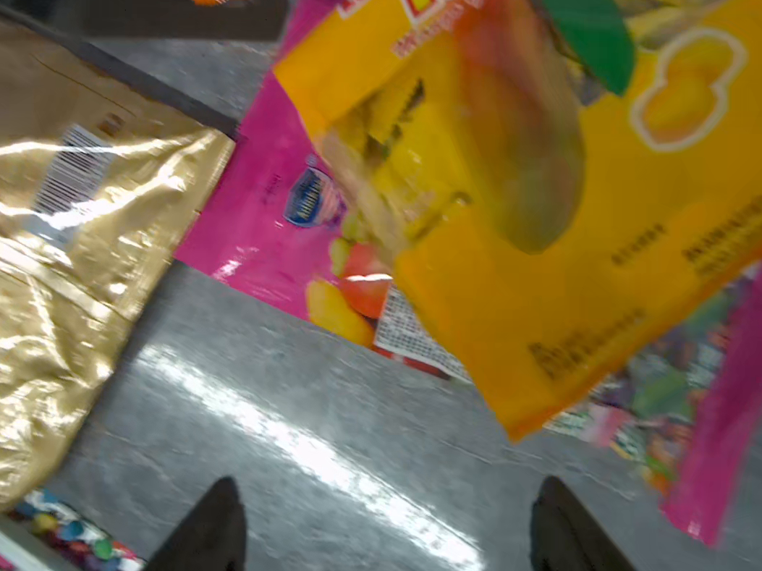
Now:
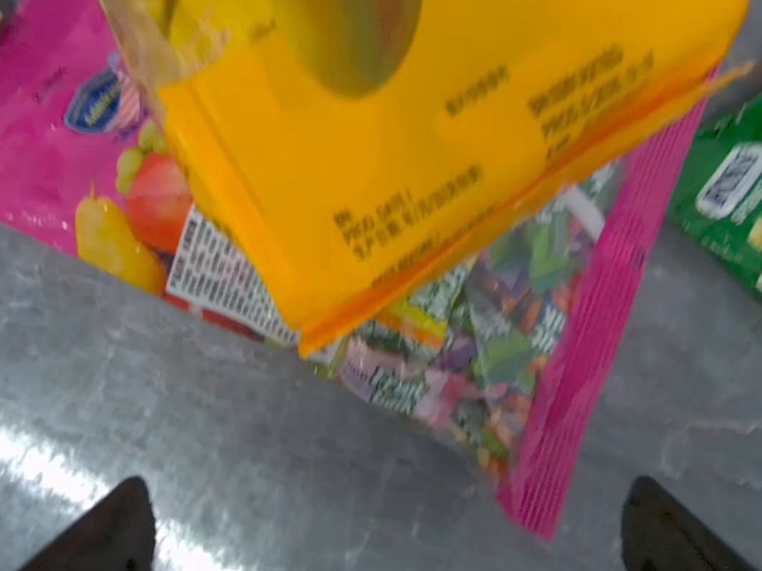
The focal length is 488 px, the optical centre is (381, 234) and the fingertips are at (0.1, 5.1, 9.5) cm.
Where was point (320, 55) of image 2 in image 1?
[506, 221]
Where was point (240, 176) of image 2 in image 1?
[455, 314]
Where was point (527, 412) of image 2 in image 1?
[686, 438]
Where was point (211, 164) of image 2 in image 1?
[435, 306]
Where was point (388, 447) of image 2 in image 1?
[557, 456]
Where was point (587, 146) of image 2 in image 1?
[740, 266]
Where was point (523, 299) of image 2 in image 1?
[678, 342]
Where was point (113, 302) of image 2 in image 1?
[332, 347]
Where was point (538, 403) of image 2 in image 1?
[698, 429]
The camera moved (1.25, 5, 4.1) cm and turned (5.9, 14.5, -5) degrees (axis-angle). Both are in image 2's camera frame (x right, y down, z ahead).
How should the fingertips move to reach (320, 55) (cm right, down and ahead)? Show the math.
Match in image 1: (506, 221)
Lens distortion: small
Corrected for the turn = (506, 221) rotated by (-5.9, -14.5, 5) degrees = (379, 276)
Shift in y = 276 - 55 = 221 px
Pixels from centre = 276 - 234 = 42 px
Depth = (focal length · move down - pixels from centre · move ahead) / shift = (488 · 5 - 42 · 4.1) / 221 = (2440 - 172.2) / 221 = 2267.8 / 221 = 10.3 cm
Right of the camera ≈ -1.3 cm
Down from the camera ≈ -3.5 cm
Offset = (right, down, depth) - fingertips = (-1.3, -3.5, 10.3) - (0.1, 5.1, 9.5) = (-1.4, -8.6, 0.8) cm
If I closed now, would that point be between the fingertips? no
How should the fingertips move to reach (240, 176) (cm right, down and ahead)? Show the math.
Match in image 1: (455, 314)
Lens distortion: small
Corrected for the turn = (455, 314) rotated by (-5.9, -14.5, 5) degrees = (321, 367)
Shift in y = 367 - 176 = 191 px
Pixels from centre = 367 - 234 = 133 px
Depth = (focal length · move down - pixels from centre · move ahead) / shift = (488 · 5 - 133 · 4.1) / 191 = (2440 - 545.3) / 191 = 1894.7 / 191 = 9.9 cm
Right of the camera = (x - centre x) · depth / focal length = (240 - 381) · 9.9 / 488 = -2.9 cm
Down from the camera = (y - centre y) · depth / focal length = (176 - 234) · 9.9 / 488 = -1.2 cm
Offset = (right, down, depth) - fingertips = (-2.9, -1.2, 9.9) - (0.1, 5.1, 9.5) = (-3.0, -6.3, 0.4) cm
If I closed now, would that point be between the fingertips? no
